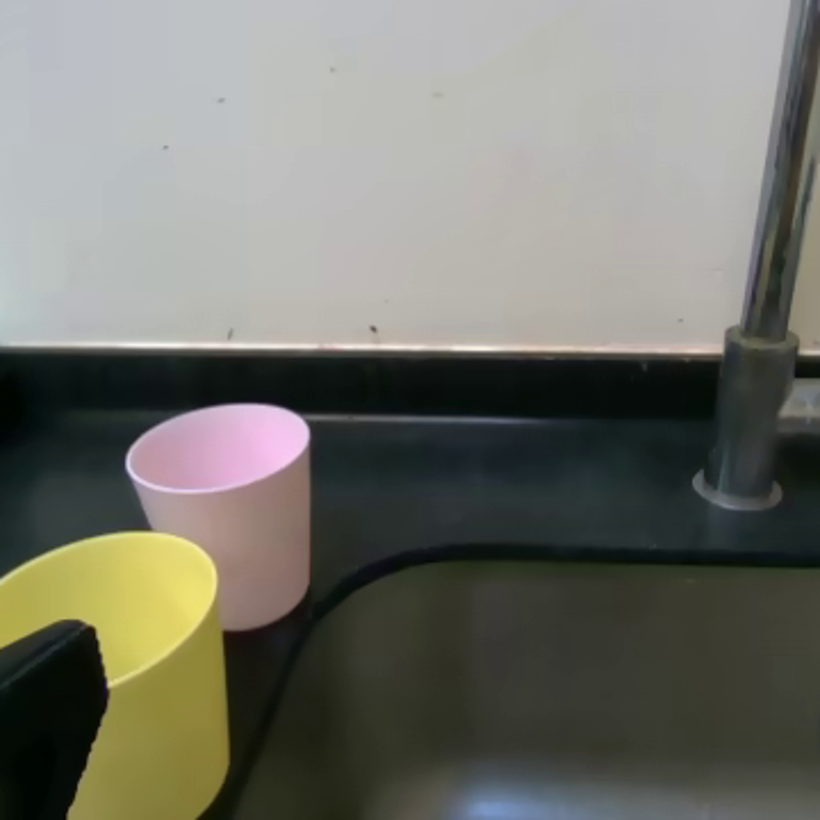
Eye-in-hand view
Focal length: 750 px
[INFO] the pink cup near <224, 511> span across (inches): 2.6
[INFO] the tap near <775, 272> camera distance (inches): 14.4
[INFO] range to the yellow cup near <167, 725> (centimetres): 21.6
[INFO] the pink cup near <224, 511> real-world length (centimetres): 10.3
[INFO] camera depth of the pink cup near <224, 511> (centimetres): 29.6
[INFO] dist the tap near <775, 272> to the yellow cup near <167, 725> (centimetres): 32.4
